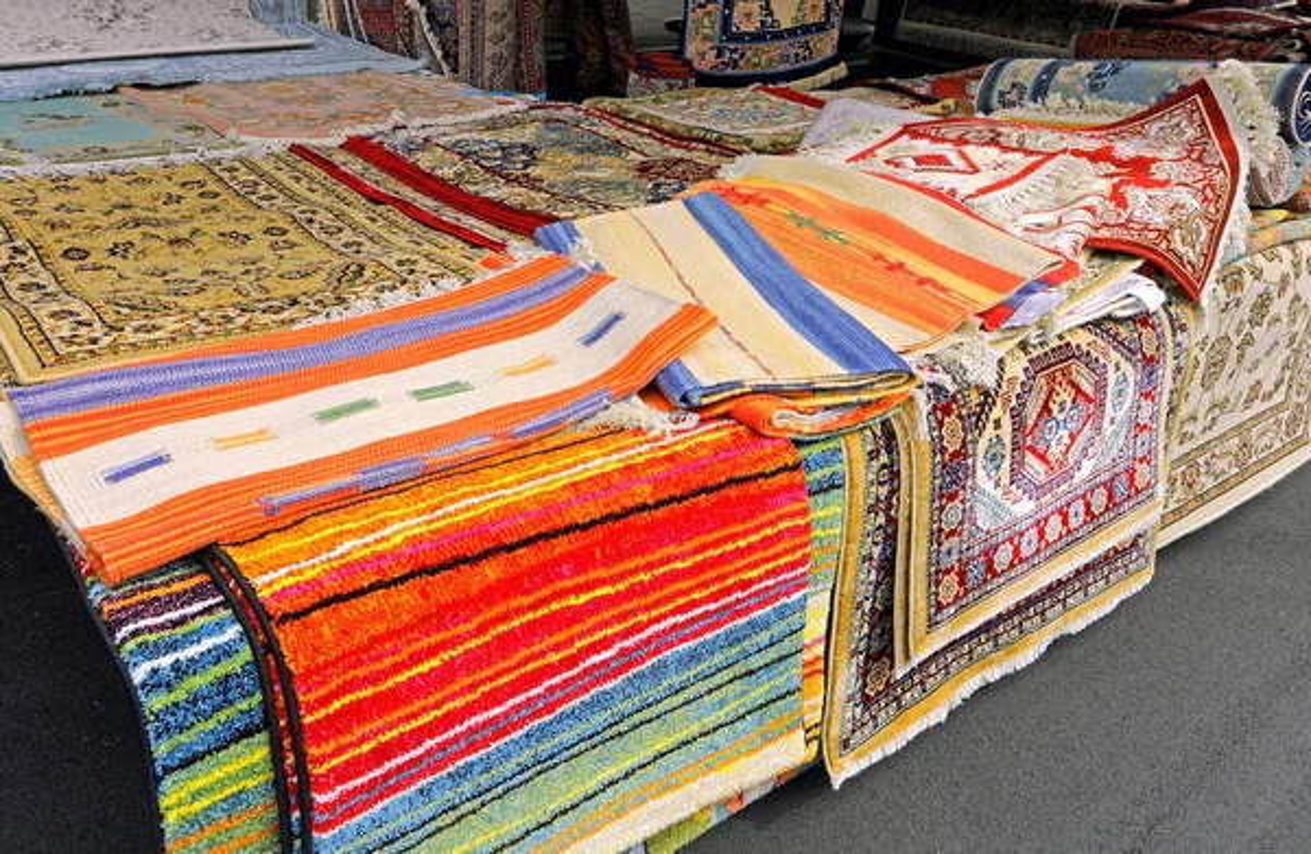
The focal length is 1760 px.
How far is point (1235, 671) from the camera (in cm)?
328.3
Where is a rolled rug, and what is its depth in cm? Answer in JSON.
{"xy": [1148, 86], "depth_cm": 389.3}
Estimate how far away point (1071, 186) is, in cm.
349.1
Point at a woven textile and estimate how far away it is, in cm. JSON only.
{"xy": [1128, 158], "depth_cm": 366.9}
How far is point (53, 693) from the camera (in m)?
3.029
